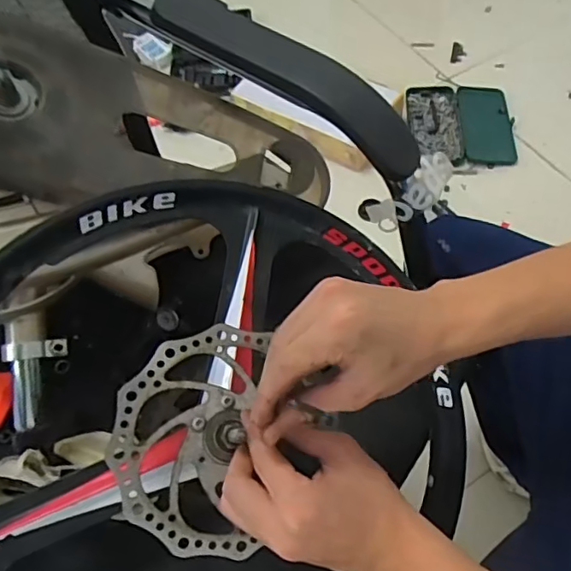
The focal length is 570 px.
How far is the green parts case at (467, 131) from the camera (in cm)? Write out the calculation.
Edge pixels: (406, 122), (513, 122)
Actual size ≈ 25.4 cm
Apparent size = 513 - 406 = 107 px
Distance from the camera = focal length · actual size / apparent size = 570 · 25.4 / 107 = 135.3 cm
